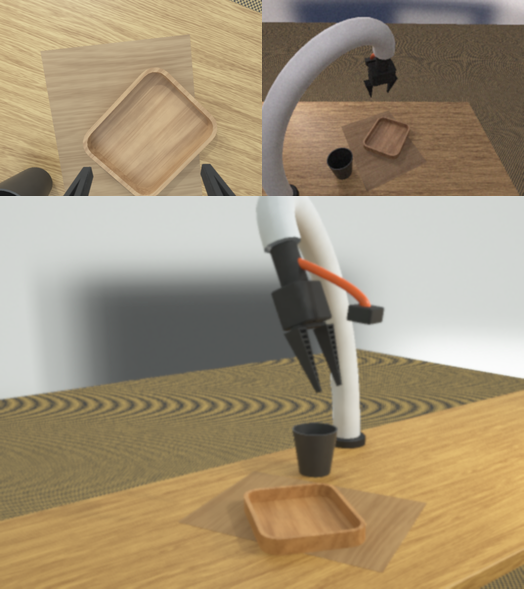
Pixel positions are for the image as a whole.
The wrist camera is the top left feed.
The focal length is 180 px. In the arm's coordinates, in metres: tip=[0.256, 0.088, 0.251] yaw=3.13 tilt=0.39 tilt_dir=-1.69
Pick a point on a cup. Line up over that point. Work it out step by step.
Cup: at (26, 188)
Spot straight below the gripper: (138, 111)
Error right in the image ≈ -0.172 m
Error up in the image ≈ -0.099 m
Image right, in the arm's axes = (cos(yaw), sin(yaw)) = (cos(3.13), sin(3.13)) = (-1.000, 0.012)
Image up, in the arm's axes = (-sin(yaw), cos(yaw)) = (-0.012, -1.000)
Move = error right × image right + error up × image up = -0.172 × (-1.000, 0.012) + (-0.099) × (-0.012, -1.000) = (0.173, 0.097) m
Target = tip + move = (0.256, 0.088) + (0.173, 0.097) = (0.429, 0.185) m
Distance to move = √(0.173² + 0.097²) = 0.198 m
Lined up already (within 0.02 m)? 0.198 ≥ 0.02, so no
